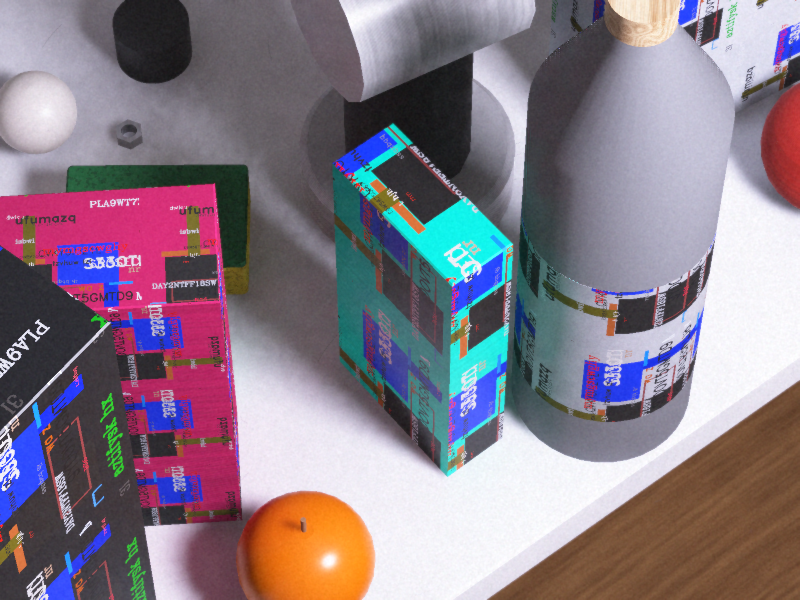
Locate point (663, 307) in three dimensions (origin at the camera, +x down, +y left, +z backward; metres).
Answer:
(0.003, -0.117, -1.309)

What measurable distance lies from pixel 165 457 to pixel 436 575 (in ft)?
0.473

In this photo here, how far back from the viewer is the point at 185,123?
152.9 centimetres

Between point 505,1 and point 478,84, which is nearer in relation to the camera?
point 505,1

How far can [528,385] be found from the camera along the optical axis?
1.400m

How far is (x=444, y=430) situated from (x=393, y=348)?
4.6cm

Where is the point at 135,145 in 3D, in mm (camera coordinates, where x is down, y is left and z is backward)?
(-80, 137, -1519)

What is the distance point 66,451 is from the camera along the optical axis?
1134 millimetres

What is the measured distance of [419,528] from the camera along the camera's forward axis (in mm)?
1403

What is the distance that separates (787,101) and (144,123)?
0.332 m

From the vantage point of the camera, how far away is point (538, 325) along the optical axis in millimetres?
1347

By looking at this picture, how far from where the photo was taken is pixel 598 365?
1.345 m

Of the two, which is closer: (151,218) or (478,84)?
(151,218)

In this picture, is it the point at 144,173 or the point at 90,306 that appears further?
the point at 144,173

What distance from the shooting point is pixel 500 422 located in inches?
55.63

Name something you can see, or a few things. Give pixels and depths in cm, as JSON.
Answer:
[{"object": "box", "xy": [421, 298], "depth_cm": 130.9}, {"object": "bottle", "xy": [617, 231], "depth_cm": 125.0}]

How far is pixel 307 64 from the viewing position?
154.9 cm

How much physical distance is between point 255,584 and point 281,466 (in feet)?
0.312
